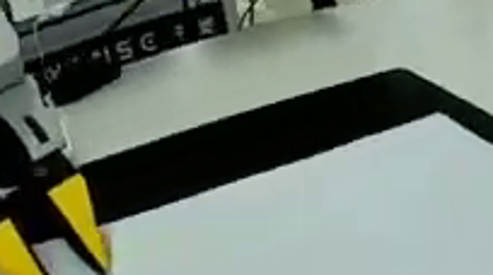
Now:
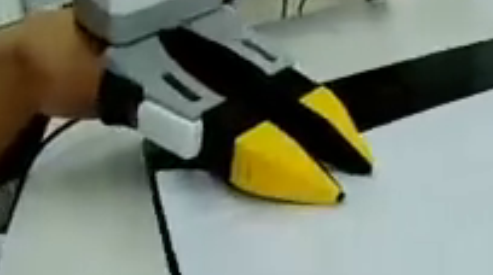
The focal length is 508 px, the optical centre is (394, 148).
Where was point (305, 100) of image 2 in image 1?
[53, 192]
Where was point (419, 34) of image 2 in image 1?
[314, 66]
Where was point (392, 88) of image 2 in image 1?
[220, 149]
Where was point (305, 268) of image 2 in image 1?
out of view
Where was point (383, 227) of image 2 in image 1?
out of view
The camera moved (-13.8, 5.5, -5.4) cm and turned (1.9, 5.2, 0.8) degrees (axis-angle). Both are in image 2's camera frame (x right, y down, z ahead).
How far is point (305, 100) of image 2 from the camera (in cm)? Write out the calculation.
In image 1: (53, 192)
Lens distortion: too large to triangulate
Depth by eye: about 24.2 cm
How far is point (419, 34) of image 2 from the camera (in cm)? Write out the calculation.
In image 1: (314, 66)
Lens distortion: small
With the camera's turn undone = (314, 66) rotated by (-1.9, -5.2, -0.8) degrees = (265, 83)
Disparity in x = 265 - 419 = -154 px
Pixels from centre = 265 - 394 = -129 px
Depth = (focal length * move right - pixels from centre * move ahead) / disparity = (508 * (-13.8) - (-129) * (-5.4)) / (-154) = (-7010.4 - 696.6) / (-154) = -7707 / (-154) = 50.0 cm
